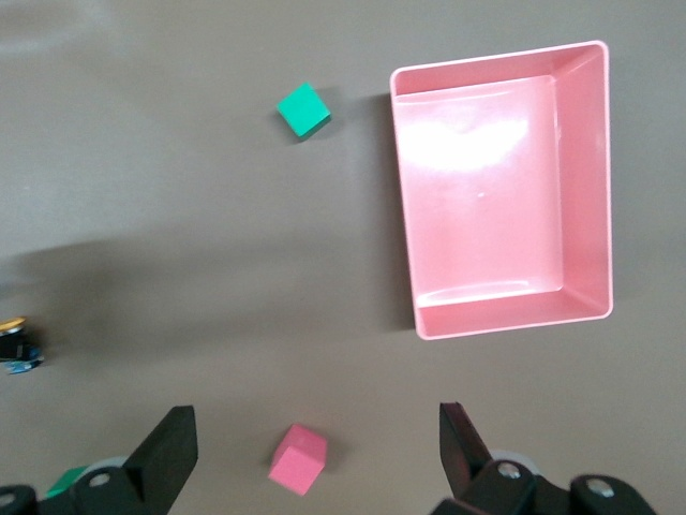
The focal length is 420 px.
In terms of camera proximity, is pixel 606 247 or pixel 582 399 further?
pixel 582 399

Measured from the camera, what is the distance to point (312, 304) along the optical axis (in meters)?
0.608

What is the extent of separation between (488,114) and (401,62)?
0.439 ft

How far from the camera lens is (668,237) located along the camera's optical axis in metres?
0.579

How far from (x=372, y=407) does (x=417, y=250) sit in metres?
0.252

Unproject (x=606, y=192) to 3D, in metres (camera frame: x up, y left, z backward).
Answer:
(0.078, -0.304, -0.479)

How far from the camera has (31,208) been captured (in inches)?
23.09

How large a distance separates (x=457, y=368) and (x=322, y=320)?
216 millimetres

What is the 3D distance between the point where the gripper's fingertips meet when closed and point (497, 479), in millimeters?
80

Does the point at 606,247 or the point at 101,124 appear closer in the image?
the point at 606,247

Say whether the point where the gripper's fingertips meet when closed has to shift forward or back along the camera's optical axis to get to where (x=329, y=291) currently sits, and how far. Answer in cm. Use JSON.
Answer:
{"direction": "forward", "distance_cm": 43.9}

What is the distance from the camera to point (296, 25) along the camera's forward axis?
0.534 meters

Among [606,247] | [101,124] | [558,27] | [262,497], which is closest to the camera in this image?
[606,247]

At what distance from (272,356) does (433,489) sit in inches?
13.40

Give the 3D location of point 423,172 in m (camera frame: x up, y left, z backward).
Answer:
(0.119, -0.107, -0.568)

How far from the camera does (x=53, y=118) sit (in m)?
0.562

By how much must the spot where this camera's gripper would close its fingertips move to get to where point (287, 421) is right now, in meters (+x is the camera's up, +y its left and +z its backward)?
(-0.193, 0.080, -0.481)

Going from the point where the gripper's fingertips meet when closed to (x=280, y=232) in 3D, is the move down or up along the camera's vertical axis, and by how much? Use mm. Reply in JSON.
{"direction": "up", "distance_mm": 98}

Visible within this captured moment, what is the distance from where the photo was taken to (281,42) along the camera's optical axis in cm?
53.8

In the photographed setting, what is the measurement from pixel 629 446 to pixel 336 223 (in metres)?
0.576

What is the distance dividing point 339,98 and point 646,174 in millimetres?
433

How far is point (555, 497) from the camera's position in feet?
0.329

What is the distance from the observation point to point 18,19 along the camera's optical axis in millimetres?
539

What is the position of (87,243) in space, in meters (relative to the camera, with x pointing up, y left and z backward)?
(0.023, 0.374, -0.595)

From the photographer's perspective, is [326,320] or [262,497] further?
[262,497]

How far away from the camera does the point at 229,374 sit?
63.2 centimetres

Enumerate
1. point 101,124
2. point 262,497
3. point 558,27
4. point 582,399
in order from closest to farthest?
point 558,27, point 101,124, point 582,399, point 262,497
